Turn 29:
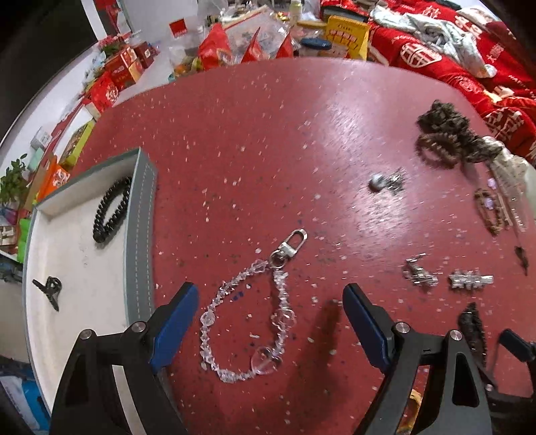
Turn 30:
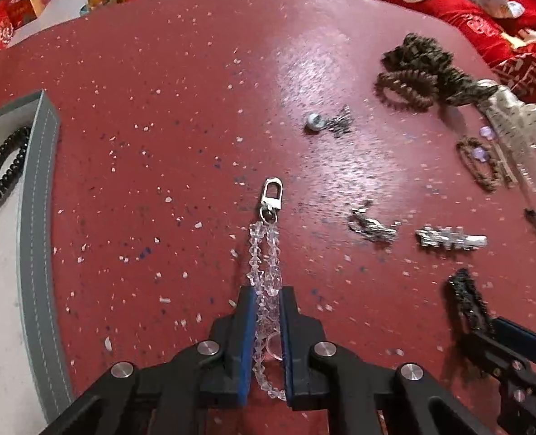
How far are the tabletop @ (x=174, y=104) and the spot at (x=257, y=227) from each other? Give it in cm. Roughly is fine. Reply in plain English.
The actual distance between the tabletop @ (x=174, y=104) and the spot at (x=257, y=227) is close to 11 centimetres.
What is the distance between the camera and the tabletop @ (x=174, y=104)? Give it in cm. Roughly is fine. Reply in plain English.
The range from the camera to the tabletop @ (x=174, y=104) is 18 centimetres.
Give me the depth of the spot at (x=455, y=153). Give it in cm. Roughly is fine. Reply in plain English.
The camera sees the spot at (x=455, y=153) at a depth of 20 centimetres.
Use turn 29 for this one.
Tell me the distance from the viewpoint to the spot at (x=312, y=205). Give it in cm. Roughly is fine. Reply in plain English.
Judging by eye, the spot at (x=312, y=205) is 15 centimetres from the camera.
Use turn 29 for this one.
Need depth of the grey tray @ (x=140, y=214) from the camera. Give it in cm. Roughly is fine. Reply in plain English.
The grey tray @ (x=140, y=214) sits 13 centimetres from the camera.
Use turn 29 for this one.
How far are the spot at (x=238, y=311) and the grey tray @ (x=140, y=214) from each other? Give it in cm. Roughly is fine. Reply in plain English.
The estimated distance from the grey tray @ (x=140, y=214) to the spot at (x=238, y=311) is 10 centimetres.
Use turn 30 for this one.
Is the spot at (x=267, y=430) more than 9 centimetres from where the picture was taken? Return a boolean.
true
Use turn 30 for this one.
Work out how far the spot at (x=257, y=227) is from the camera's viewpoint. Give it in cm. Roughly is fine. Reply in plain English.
In camera coordinates, the spot at (x=257, y=227) has a depth of 15 centimetres.
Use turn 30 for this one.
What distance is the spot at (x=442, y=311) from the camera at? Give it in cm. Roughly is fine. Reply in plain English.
The spot at (x=442, y=311) has a depth from the camera of 15 centimetres.
